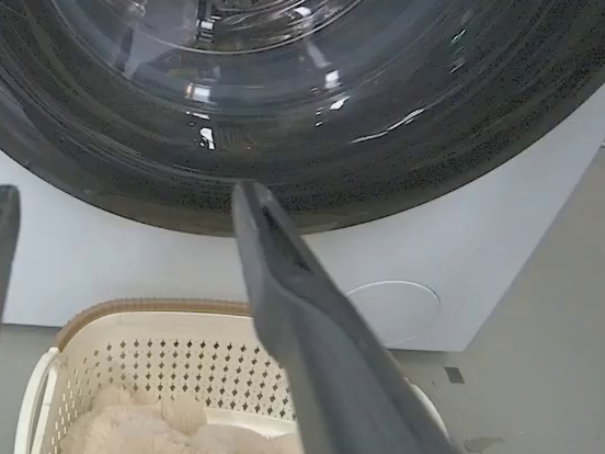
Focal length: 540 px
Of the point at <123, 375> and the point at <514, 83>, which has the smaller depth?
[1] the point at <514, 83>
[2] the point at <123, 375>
1

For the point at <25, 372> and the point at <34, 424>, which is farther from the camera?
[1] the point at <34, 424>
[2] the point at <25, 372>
2

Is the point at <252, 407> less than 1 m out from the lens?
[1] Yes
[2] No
1

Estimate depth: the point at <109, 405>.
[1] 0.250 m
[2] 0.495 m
2

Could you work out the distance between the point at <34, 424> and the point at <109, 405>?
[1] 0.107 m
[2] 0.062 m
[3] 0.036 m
1

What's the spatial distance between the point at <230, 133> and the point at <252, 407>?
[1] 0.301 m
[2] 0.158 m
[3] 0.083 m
1

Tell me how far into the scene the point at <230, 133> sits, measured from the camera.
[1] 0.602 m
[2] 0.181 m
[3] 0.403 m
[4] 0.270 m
3

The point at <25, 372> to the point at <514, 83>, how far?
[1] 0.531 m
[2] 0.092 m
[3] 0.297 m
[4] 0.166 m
1

